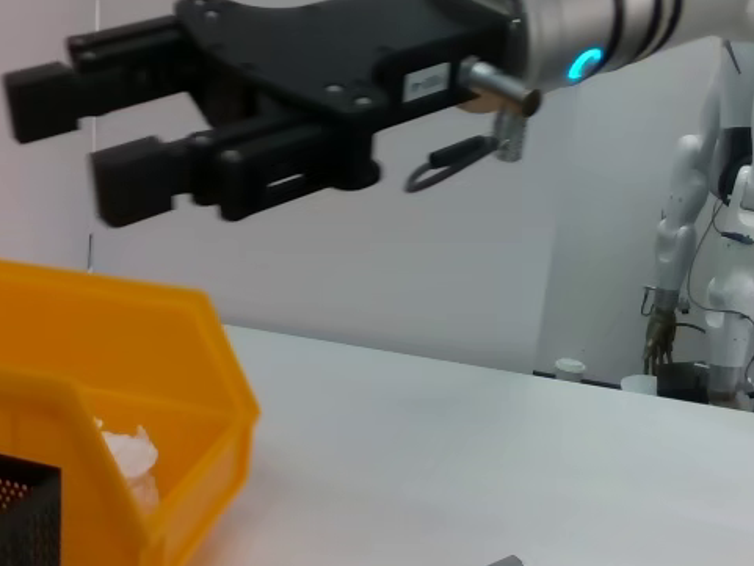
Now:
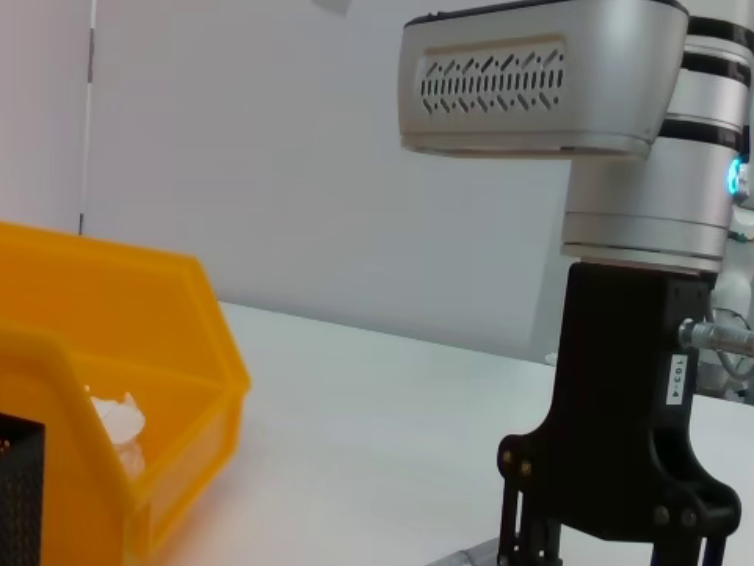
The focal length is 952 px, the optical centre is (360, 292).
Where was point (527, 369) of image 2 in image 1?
[535, 386]
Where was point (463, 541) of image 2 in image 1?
[471, 564]
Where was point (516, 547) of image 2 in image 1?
moved
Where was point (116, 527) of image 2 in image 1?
[133, 562]
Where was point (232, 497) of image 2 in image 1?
[245, 524]
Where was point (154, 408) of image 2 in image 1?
[166, 440]
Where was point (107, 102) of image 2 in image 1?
[112, 133]
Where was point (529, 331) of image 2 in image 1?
[534, 345]
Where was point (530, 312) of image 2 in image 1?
[535, 327]
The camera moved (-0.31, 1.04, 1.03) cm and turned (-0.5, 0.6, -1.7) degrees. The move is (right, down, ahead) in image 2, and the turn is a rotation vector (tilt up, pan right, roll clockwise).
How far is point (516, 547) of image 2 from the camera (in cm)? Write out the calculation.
Match in image 1: it moved, so can't triangulate
Depth by eye ≈ 34.6 cm
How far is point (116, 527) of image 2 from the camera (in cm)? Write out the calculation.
Match in image 1: (133, 562)
Lens distortion: small
Without the rotation = (133, 562) rotated by (0.5, -0.6, 1.7) degrees = (115, 547)
Parallax in y = 547 - 527 = 20 px
Pixels from centre = 547 - 292 = 255 px
Depth = (focal length * move down - pixels from centre * move ahead) / parallax = (952 * 1.04 - 255 * 1.03) / 20 = (990.08 - 262.65) / 20 = 727.43 / 20 = 36.4 cm
